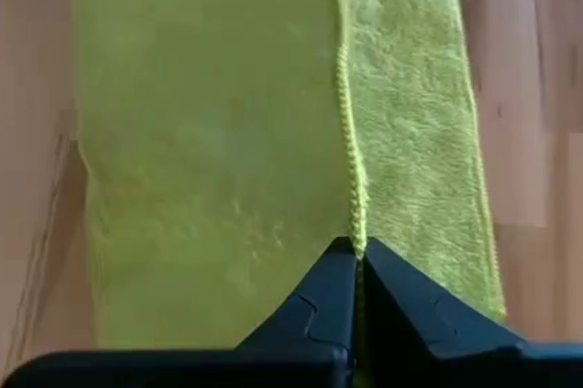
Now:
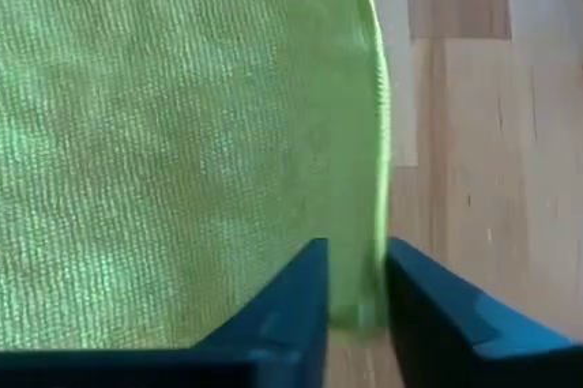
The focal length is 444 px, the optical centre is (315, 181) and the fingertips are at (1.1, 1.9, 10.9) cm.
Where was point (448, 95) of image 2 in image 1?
[570, 176]
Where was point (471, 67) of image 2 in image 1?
out of view
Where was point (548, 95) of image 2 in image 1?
out of view
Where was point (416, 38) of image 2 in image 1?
[545, 132]
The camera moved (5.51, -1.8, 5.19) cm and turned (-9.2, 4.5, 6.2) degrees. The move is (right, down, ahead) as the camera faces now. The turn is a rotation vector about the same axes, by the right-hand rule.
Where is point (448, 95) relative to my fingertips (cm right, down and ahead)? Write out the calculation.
Match in image 1: (570, 176)
Lens distortion: small
Corrected for the turn = (570, 176) rotated by (9.2, -4.5, -6.2) degrees = (524, 80)
Shift in x = 524 - 448 = 76 px
Pixels from centre = 524 - 315 = 209 px
Depth = (focal length * move right - pixels from centre * move ahead) / shift = (444 * 5.51 - 209 * 5.19) / 76 = (2446.44 - 1084.71) / 76 = 1361.73 / 76 = 17.9 cm
Right of the camera = (x - centre x) * depth / focal length = (448 - 315) * 17.9 / 444 = 5.4 cm
Down from the camera = (y - centre y) * depth / focal length = (95 - 181) * 17.9 / 444 = -3.5 cm
Offset = (right, down, depth) - fingertips = (5.4, -3.5, 17.9) - (1.1, 1.9, 10.9) = (4.3, -5.4, 7.0) cm
Would closing now pinch that exact spot? no
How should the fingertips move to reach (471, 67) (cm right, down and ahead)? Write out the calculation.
Match in image 1: out of view, so can't triangulate
Depth ≈ 17.4 cm
Right of the camera = (x - centre x) * depth / focal length = (471 - 315) * 17.4 / 444 = 6.1 cm
Down from the camera = (y - centre y) * depth / focal length = (67 - 181) * 17.4 / 444 = -4.5 cm
Offset = (right, down, depth) - fingertips = (6.1, -4.5, 17.4) - (1.1, 1.9, 10.9) = (5.0, -6.4, 6.5) cm
Would closing now pinch that exact spot? no
